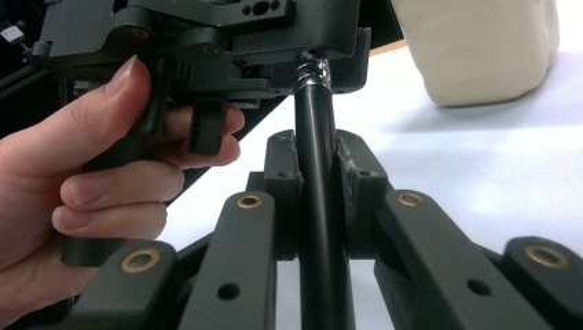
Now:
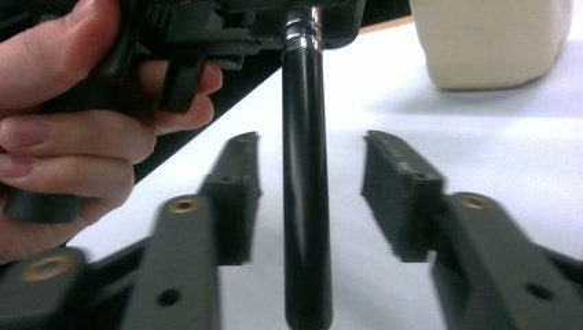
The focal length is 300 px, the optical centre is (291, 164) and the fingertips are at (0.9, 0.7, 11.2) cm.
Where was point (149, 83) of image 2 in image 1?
[175, 128]
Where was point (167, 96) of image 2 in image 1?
[194, 140]
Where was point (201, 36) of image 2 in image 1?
[222, 85]
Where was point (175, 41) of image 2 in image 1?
[197, 90]
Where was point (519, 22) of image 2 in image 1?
[505, 41]
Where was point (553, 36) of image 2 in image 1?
[541, 50]
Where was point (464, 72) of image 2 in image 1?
[460, 89]
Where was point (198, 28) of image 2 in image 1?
[219, 78]
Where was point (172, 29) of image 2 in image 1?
[193, 79]
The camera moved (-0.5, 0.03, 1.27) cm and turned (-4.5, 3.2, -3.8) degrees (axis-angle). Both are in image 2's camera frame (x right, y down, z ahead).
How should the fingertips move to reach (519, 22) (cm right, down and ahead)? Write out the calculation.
In image 1: (505, 41)
Lens distortion: small
Without the rotation = (505, 41) rotated by (4.5, -3.2, 3.8) degrees = (496, 32)
Disparity in x = 496 − 519 = -23 px
Pixels from centre = 496 − 291 = 205 px
Depth = (focal length × move right − pixels from centre × move ahead) / disparity = (300 × (-0.5) − 205 × 1.27) / (-23) = (-150 − 260.35) / (-23) = -410.35 / (-23) = 17.8 cm
Right of the camera ≈ 13.7 cm
Down from the camera ≈ -8.5 cm
From the fingertips = (right, down, depth) − fingertips = (13.7, -8.5, 17.8) − (0.9, 0.7, 11.2) = (12.8, -9.2, 6.6) cm
If I closed now, would that point be between the fingertips? no
